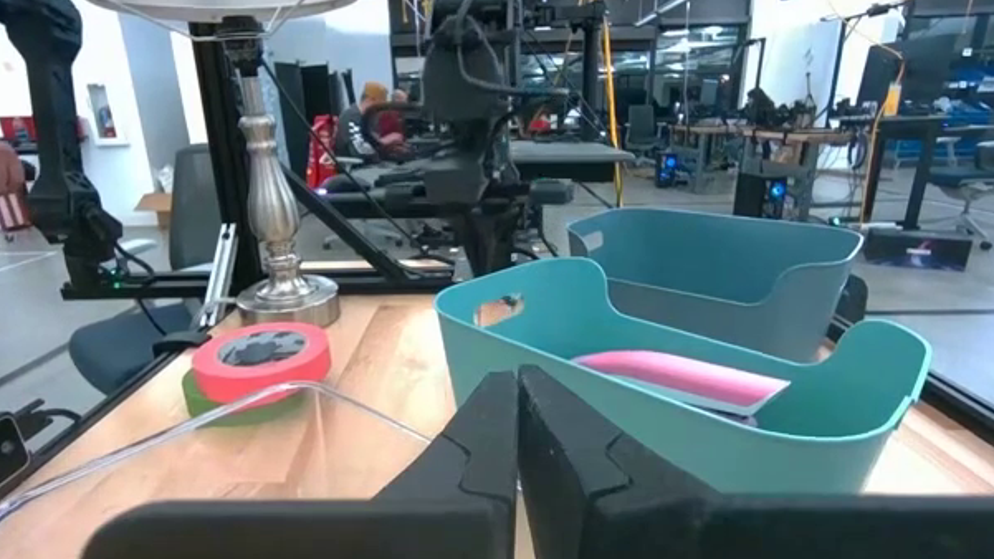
which way to nudge the arm for the pink stapler @ (720, 389), left or right
Right, no doubt.
Should you shift left or right to be lined up with the green tape roll @ (257, 415)?
I'm going with left.
How far sideways, vertically and forward or back is the teal bin @ (811, 449) from the tool tip?
The move is 0.128 m to the right, 0.076 m down and 0.082 m forward.
What distance is the pink stapler @ (720, 389) from the camera at?
Around 0.347 m.
